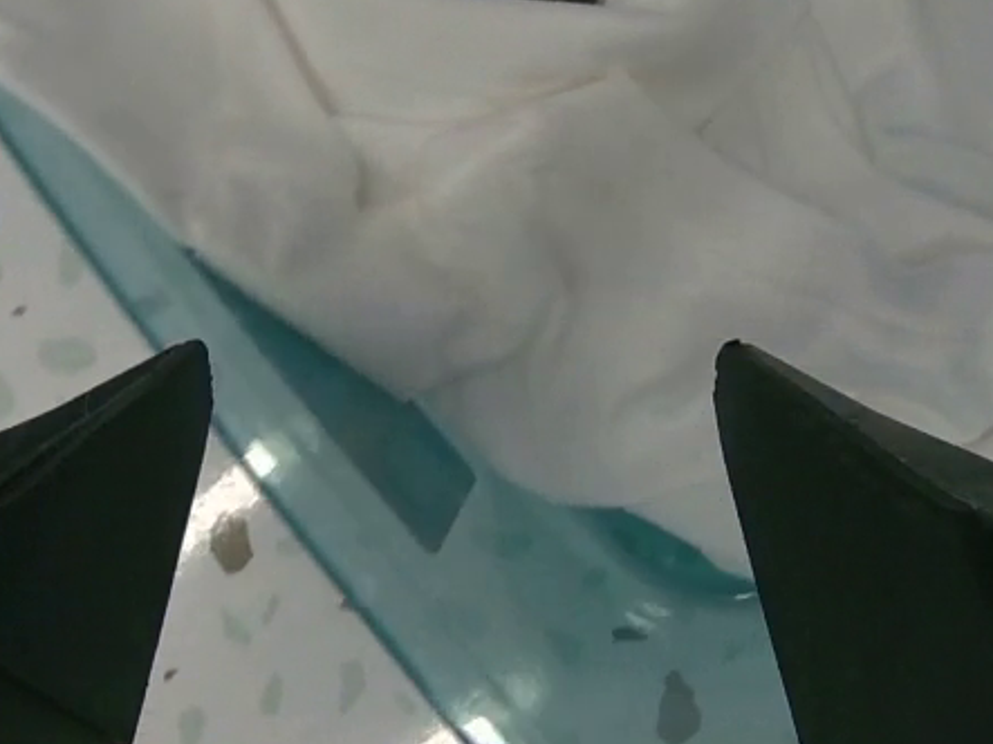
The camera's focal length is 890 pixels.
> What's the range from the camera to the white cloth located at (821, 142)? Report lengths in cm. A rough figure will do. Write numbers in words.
twenty-two centimetres
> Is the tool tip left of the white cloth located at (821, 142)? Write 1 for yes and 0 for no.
1
